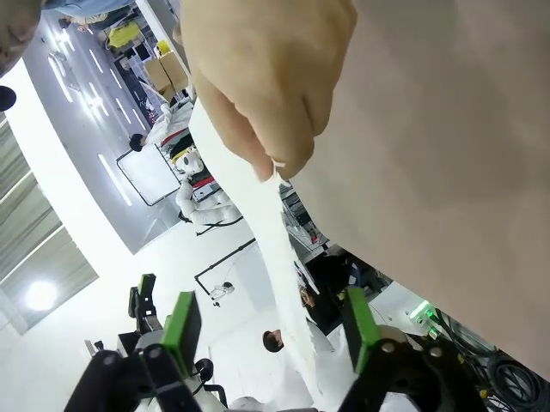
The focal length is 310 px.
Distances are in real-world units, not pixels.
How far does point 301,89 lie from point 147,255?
4079mm

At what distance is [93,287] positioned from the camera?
3732mm

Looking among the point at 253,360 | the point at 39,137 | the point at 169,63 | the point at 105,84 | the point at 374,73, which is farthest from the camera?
the point at 105,84

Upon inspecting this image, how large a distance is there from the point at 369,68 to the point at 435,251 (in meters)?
0.21

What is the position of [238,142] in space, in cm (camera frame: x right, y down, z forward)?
(-2.1, -4.0, 17.3)

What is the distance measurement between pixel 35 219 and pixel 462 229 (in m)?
4.95

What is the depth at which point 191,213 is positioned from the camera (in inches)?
92.73

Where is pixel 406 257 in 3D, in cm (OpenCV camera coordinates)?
(18.2, 6.1, 41.0)

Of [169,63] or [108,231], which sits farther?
[108,231]

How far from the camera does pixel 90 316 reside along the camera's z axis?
3.67m

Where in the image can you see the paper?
[278, 257]

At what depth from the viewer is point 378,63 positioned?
0.23m

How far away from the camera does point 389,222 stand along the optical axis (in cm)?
40.0

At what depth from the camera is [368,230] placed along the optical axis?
0.50 m

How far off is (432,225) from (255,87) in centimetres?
25.1

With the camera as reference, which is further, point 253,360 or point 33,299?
point 33,299

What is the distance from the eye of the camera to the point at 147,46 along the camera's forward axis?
5.62m

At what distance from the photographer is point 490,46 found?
125 millimetres
